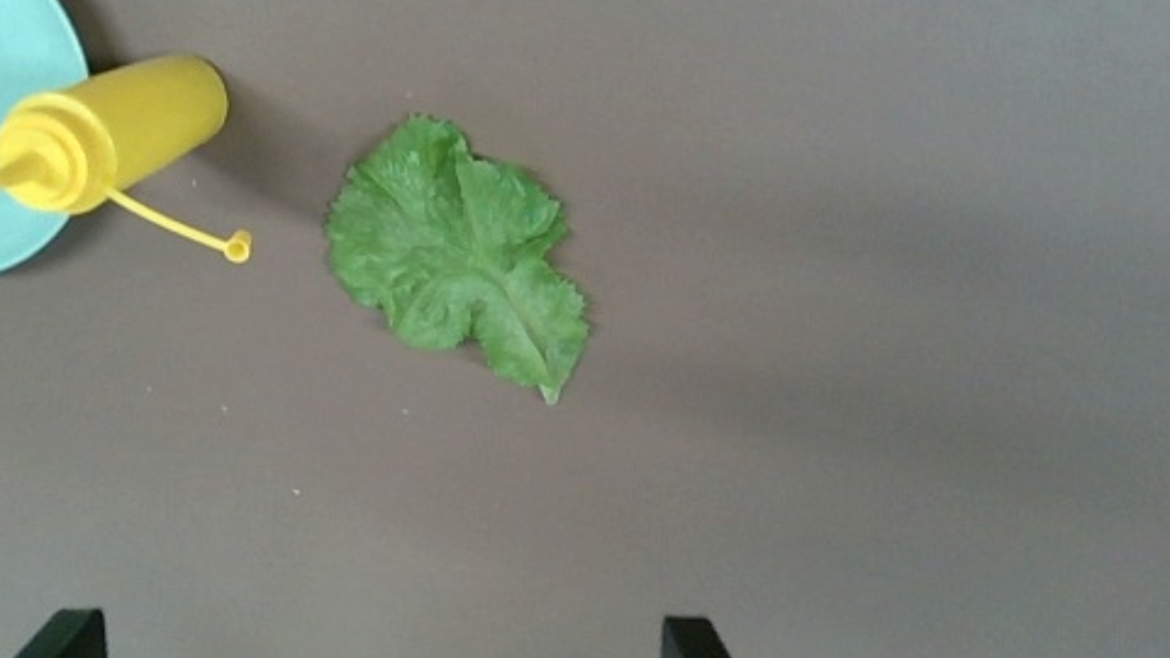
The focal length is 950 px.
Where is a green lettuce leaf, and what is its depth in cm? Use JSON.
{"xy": [439, 230], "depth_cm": 48.6}
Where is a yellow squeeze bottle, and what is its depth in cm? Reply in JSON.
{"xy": [71, 145], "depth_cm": 34.6}
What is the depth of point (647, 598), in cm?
57.2
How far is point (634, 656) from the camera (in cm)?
58.9
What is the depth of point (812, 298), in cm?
49.3
